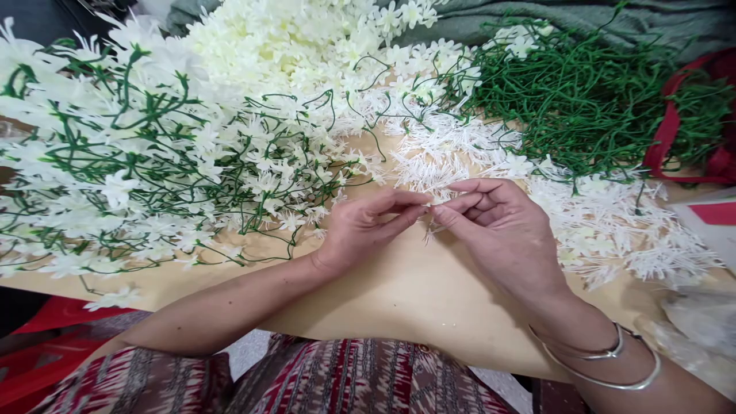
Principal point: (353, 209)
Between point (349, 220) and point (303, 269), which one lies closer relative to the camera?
point (349, 220)

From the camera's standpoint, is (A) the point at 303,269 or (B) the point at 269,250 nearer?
(A) the point at 303,269

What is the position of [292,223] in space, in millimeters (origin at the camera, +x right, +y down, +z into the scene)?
(-74, 22, 222)

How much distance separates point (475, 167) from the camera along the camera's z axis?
0.250 m

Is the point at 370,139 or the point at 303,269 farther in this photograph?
the point at 370,139

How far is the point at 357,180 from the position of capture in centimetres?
25.8

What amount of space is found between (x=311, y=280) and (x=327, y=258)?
35mm

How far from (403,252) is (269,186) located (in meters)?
0.188

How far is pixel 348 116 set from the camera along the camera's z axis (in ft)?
0.876

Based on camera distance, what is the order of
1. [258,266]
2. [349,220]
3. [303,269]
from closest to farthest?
1. [349,220]
2. [303,269]
3. [258,266]

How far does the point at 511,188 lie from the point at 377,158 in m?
0.148

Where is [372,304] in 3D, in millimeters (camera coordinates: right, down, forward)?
(23, 154, 226)

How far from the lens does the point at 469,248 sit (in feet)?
0.522

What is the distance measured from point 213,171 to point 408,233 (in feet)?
0.738

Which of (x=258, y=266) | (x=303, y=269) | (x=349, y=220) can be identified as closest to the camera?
(x=349, y=220)

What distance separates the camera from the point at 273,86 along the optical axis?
0.267 meters

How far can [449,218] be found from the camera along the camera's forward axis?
17.2cm

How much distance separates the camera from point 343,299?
0.229 metres

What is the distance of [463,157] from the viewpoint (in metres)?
0.253

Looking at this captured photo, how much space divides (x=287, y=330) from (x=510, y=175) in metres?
0.380

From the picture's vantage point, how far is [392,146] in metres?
0.266

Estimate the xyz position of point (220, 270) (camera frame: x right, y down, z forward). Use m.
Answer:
(-0.181, 0.110, 0.250)

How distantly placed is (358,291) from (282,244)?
0.128 m
